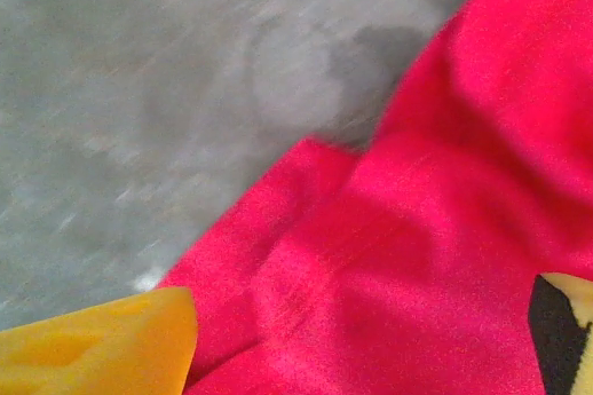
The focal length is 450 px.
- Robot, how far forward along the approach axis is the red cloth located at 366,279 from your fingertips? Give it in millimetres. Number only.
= 32
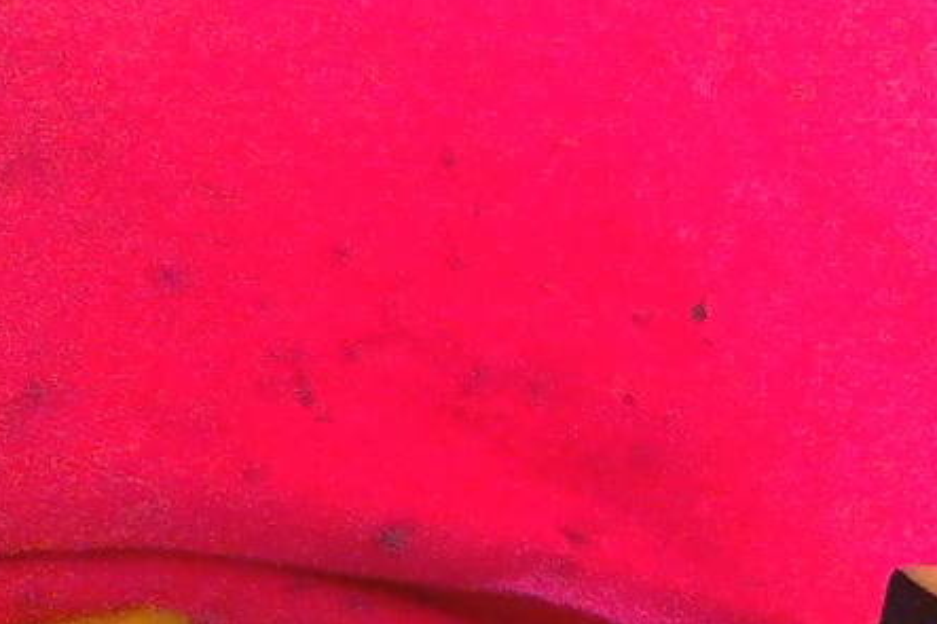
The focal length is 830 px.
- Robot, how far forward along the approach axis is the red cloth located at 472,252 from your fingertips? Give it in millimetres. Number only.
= 23
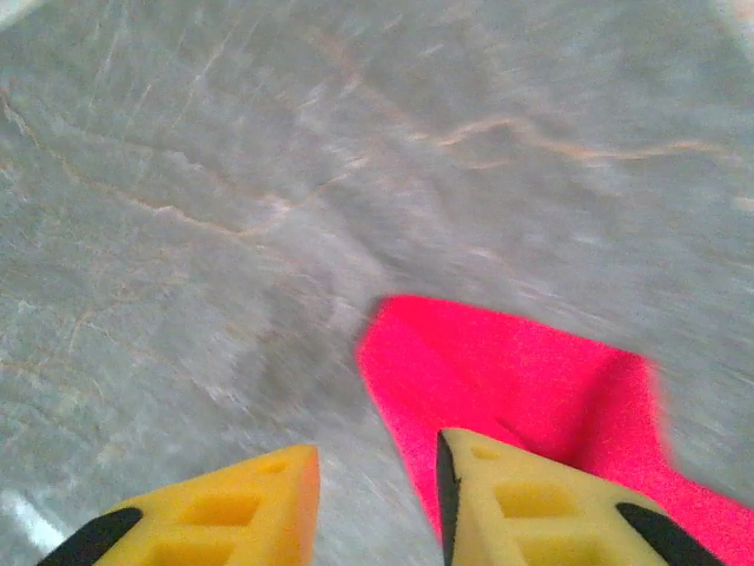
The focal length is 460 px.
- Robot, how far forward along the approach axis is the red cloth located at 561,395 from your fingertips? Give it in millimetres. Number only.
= 100
